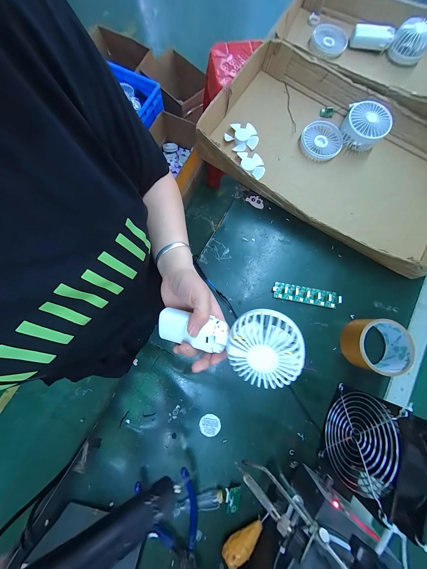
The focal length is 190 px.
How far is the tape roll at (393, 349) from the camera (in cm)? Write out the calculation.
Edges: (340, 348), (415, 348)
Actual span ≈ 12.8 cm
Apparent span = 415 - 340 = 75 px
Depth = focal length * actual span / apparent span = 190 * 12.8 / 75 = 32.4 cm
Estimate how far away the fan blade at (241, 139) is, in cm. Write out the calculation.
Edges: (223, 138), (258, 138)
Actual span ≈ 7.6 cm
Apparent span = 258 - 223 = 35 px
Depth = focal length * actual span / apparent span = 190 * 7.6 / 35 = 41.3 cm
